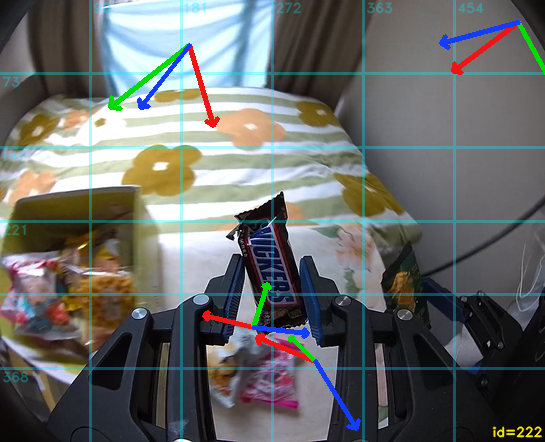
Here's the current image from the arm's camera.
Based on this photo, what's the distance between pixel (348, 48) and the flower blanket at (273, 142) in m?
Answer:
0.757 metres.
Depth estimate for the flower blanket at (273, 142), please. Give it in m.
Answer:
0.793 metres.
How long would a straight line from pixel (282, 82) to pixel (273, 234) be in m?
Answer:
1.214 metres.
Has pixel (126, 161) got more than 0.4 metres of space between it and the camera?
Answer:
Yes.
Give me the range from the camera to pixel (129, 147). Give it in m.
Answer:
0.650 metres.
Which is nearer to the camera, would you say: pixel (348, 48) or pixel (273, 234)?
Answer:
Pixel (273, 234).
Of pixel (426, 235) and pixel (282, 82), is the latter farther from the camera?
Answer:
Yes.
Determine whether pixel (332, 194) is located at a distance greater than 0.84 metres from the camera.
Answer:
No.
